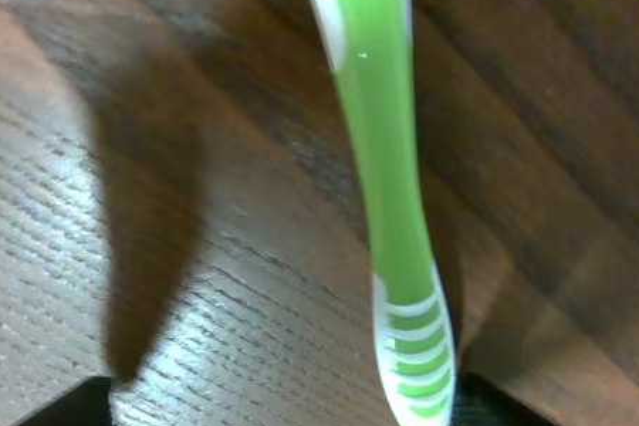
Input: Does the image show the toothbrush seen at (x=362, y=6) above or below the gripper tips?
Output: In the image, the toothbrush seen at (x=362, y=6) is above the gripper tips.
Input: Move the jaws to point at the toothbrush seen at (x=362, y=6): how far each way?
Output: Move 1.3 centimetres to the right and 7.3 centimetres up to align with the toothbrush seen at (x=362, y=6).
